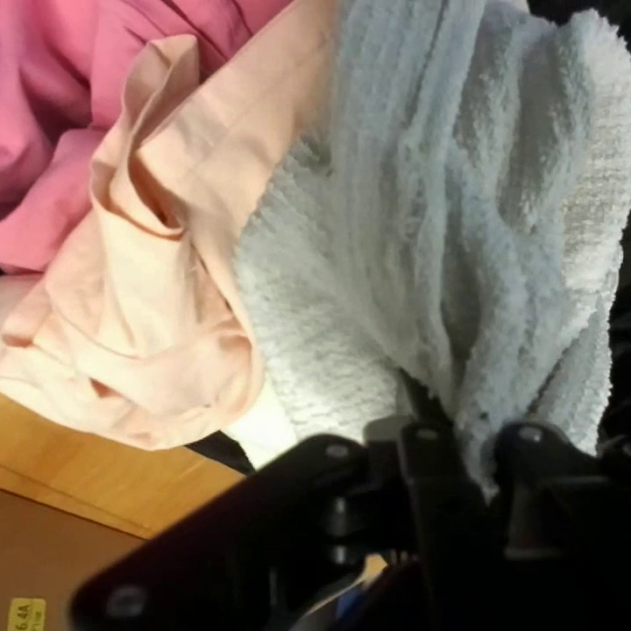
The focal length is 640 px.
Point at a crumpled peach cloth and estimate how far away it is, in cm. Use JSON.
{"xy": [156, 299], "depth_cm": 28.1}
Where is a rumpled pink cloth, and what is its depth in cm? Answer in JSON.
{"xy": [17, 132], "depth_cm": 28.2}
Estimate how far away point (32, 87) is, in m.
0.29
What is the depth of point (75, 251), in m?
0.29
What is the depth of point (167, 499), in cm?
56.5
